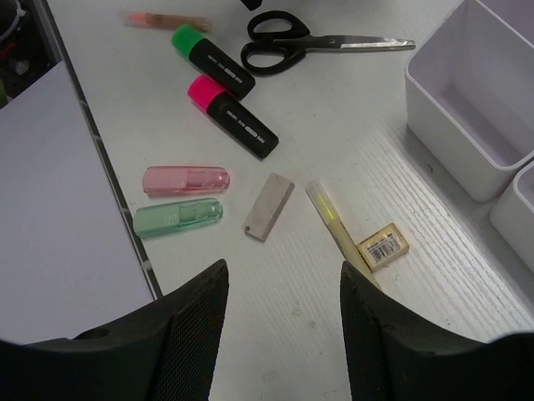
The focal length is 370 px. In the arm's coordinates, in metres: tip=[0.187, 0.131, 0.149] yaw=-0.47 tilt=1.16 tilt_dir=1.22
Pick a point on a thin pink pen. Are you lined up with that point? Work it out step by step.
Thin pink pen: pixel (168, 20)
Where the gripper would land if lowered straight down: (337, 295)
Offset right in the picture ≈ -0.174 m
Offset up in the picture ≈ 0.287 m
Picture right, in the arm's axes = (cos(yaw), sin(yaw)) = (cos(-0.47), sin(-0.47)) = (0.892, -0.453)
Picture up, in the arm's axes = (-sin(yaw), cos(yaw)) = (0.453, 0.892)
Move = offset right * picture right + offset up * picture up = -0.174 * (0.892, -0.453) + 0.287 * (0.453, 0.892) = (-0.025, 0.335) m
New position = tip + move = (0.187, 0.131) + (-0.025, 0.335) = (0.162, 0.466) m
Distance to move = sqrt((-0.025)^2 + 0.335^2) = 0.336 m
Lined up (within 0.02 m)? 0.336 >= 0.02, so no
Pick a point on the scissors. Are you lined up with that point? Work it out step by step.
Scissors: pixel (318, 40)
Where the gripper would land if lowered straight down: (337, 295)
Offset right in the picture ≈ -0.012 m
Offset up in the picture ≈ 0.226 m
Picture right, in the arm's axes = (cos(yaw), sin(yaw)) = (cos(-0.47), sin(-0.47)) = (0.892, -0.453)
Picture up, in the arm's axes = (-sin(yaw), cos(yaw)) = (0.453, 0.892)
Move = offset right * picture right + offset up * picture up = -0.012 * (0.892, -0.453) + 0.226 * (0.453, 0.892) = (0.092, 0.207) m
New position = tip + move = (0.187, 0.131) + (0.092, 0.207) = (0.279, 0.338) m
Distance to move = sqrt(0.092^2 + 0.207^2) = 0.227 m
Lined up (within 0.02 m)? 0.227 >= 0.02, so no
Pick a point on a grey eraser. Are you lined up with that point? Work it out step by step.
Grey eraser: pixel (269, 206)
Where the gripper would land if lowered straight down: (337, 295)
Offset right in the picture ≈ -0.053 m
Offset up in the picture ≈ 0.071 m
Picture right, in the arm's axes = (cos(yaw), sin(yaw)) = (cos(-0.47), sin(-0.47)) = (0.892, -0.453)
Picture up, in the arm's axes = (-sin(yaw), cos(yaw)) = (0.453, 0.892)
Move = offset right * picture right + offset up * picture up = -0.053 * (0.892, -0.453) + 0.071 * (0.453, 0.892) = (-0.015, 0.087) m
New position = tip + move = (0.187, 0.131) + (-0.015, 0.087) = (0.172, 0.218) m
Distance to move = sqrt((-0.015)^2 + 0.087^2) = 0.088 m
Lined up (within 0.02 m)? 0.088 >= 0.02, so no
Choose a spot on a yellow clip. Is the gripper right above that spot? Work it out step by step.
Yellow clip: pixel (334, 224)
Where the gripper would land if lowered straight down: (337, 295)
Offset right in the picture ≈ 0.000 m
Offset up in the picture ≈ 0.054 m
Picture right, in the arm's axes = (cos(yaw), sin(yaw)) = (cos(-0.47), sin(-0.47)) = (0.892, -0.453)
Picture up, in the arm's axes = (-sin(yaw), cos(yaw)) = (0.453, 0.892)
Move = offset right * picture right + offset up * picture up = 0.000 * (0.892, -0.453) + 0.054 * (0.453, 0.892) = (0.024, 0.048) m
New position = tip + move = (0.187, 0.131) + (0.024, 0.048) = (0.211, 0.179) m
Distance to move = sqrt(0.024^2 + 0.048^2) = 0.054 m
Lined up (within 0.02 m)? 0.054 >= 0.02, so no
